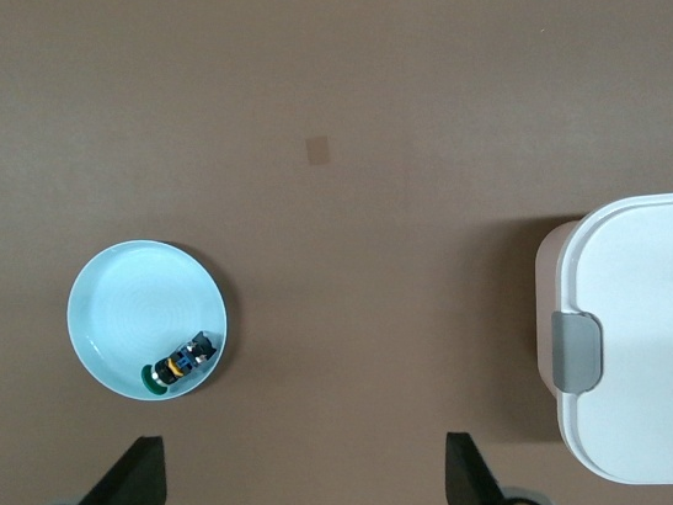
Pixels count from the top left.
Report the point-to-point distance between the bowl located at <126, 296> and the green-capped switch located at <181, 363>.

Around 0.110 m.

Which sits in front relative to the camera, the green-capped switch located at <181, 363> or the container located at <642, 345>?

The container.

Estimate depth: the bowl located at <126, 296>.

Around 0.552 m.

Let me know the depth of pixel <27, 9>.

Around 0.530 m.

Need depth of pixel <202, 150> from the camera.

Around 0.532 m.

